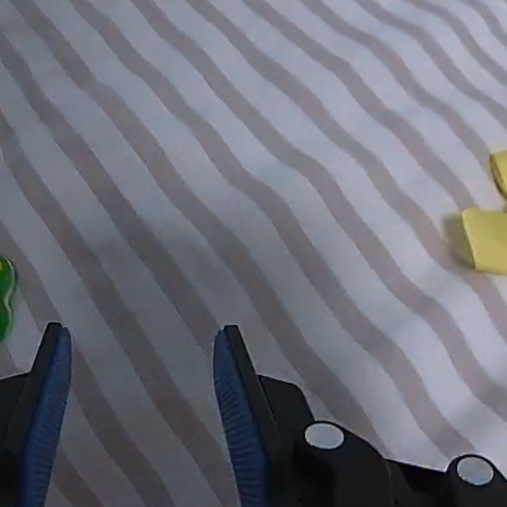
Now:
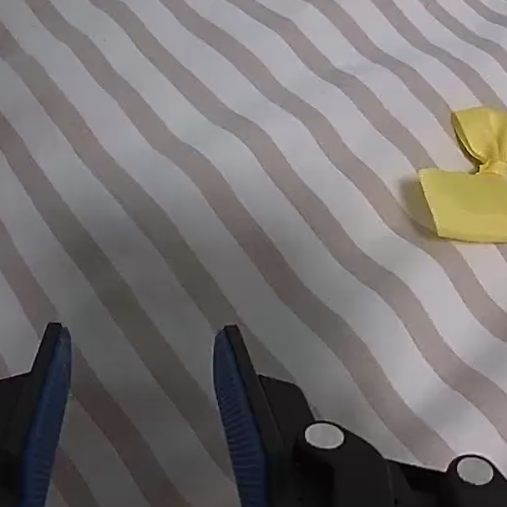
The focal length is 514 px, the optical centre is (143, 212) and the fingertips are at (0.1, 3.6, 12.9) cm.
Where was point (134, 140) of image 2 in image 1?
[209, 174]
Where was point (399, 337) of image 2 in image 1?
[439, 357]
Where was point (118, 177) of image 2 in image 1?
[194, 207]
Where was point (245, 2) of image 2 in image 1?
[306, 43]
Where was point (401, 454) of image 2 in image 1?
[420, 458]
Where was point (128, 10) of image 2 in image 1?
[197, 47]
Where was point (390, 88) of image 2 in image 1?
[436, 130]
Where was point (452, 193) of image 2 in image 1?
[488, 229]
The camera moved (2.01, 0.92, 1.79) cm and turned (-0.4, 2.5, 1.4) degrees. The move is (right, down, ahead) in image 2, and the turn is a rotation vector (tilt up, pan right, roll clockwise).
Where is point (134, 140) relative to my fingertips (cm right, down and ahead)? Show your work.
In image 1: (209, 174)
Lens distortion: small
Corrected for the turn = (209, 174) rotated by (0.4, -2.5, -1.4) degrees = (185, 169)
Parallax in x = 185 - 134 = 51 px
Pixels from centre = 185 - 143 = 42 px
Depth = (focal length * move right - pixels from centre * move ahead) / parallax = (514 * 2.01 - 42 * 1.79) / 51 = (1033.14 - 75.18) / 51 = 957.96 / 51 = 18.8 cm
Right of the camera = (x - centre x) * depth / focal length = (134 - 143) * 18.8 / 514 = -0.3 cm
Down from the camera = (y - centre y) * depth / focal length = (140 - 212) * 18.8 / 514 = -2.6 cm
Offset = (right, down, depth) - fingertips = (-0.3, -2.6, 18.8) - (0.1, 3.6, 12.9) = (-0.4, -6.2, 5.9) cm
Between the fingers? no
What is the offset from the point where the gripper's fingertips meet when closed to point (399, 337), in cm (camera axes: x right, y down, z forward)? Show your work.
In image 1: (439, 357)
Lens distortion: too large to triangulate
Depth ≈ 14.5 cm
Right of the camera ≈ 8.2 cm
Down from the camera ≈ 4.0 cm
Offset = (right, down, depth) - fingertips = (8.2, 4.0, 14.5) - (0.1, 3.6, 12.9) = (8.1, 0.4, 1.6) cm
Between the fingers? no
